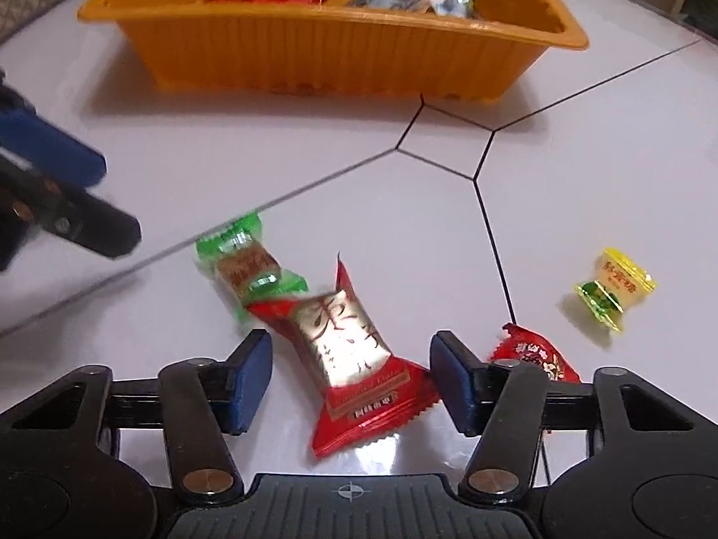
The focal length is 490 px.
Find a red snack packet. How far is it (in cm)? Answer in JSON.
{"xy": [371, 389], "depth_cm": 15.1}
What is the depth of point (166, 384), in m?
0.085
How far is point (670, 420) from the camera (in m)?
0.067
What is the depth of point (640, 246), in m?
0.227
